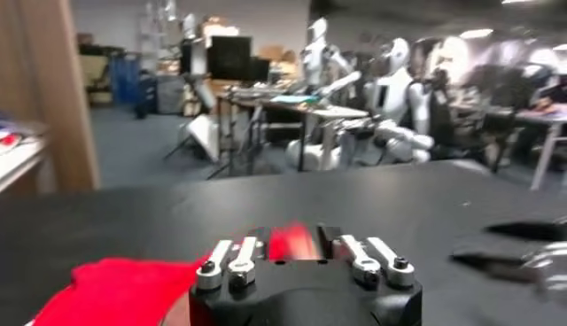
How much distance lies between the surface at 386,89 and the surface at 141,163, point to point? 2484 mm
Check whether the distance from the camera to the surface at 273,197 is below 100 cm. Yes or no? yes
